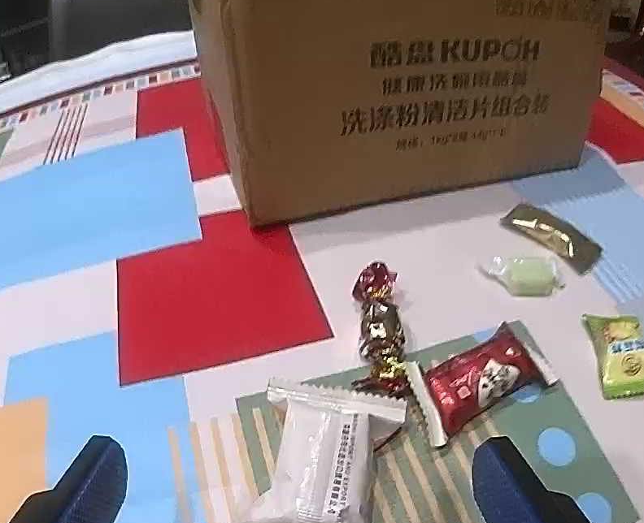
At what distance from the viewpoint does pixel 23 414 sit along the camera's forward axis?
0.607 feet

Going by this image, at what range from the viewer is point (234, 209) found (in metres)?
0.288

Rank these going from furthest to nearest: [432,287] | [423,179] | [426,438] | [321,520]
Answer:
[423,179], [432,287], [426,438], [321,520]

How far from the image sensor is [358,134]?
24.7 centimetres

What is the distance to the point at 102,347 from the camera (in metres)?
0.214

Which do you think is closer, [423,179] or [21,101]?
[423,179]

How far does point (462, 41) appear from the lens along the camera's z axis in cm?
22.8

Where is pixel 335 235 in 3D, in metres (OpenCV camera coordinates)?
(0.007, -0.014, 0.268)

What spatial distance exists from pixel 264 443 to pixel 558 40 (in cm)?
25.8

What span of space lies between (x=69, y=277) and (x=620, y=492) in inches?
11.22

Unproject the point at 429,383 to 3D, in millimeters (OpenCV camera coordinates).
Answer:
(40, 44, 177)

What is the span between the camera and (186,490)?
163 mm

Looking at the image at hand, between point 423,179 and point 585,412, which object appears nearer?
point 585,412

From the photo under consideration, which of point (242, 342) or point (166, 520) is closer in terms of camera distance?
point (166, 520)

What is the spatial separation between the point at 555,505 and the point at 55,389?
202 mm

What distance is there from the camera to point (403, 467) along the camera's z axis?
0.556ft

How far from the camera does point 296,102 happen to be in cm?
22.6

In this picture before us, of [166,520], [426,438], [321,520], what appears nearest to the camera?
[321,520]

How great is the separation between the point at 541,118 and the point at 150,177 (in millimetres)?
255

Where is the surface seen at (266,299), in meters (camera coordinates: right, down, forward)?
(-0.026, 0.018, 0.235)

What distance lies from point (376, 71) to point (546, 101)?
0.379 ft

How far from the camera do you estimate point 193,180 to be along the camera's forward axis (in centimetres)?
31.7

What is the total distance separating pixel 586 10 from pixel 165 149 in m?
0.300
